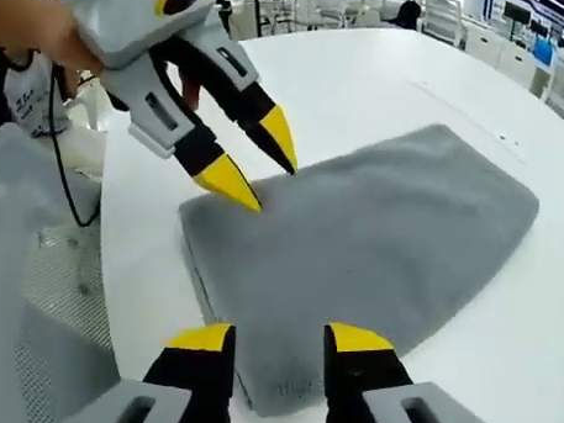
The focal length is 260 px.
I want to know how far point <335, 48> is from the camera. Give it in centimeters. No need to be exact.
57 centimeters
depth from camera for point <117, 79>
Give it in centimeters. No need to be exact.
11 centimeters
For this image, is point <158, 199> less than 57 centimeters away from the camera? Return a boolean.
True
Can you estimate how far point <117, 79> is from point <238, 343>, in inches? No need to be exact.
7 inches
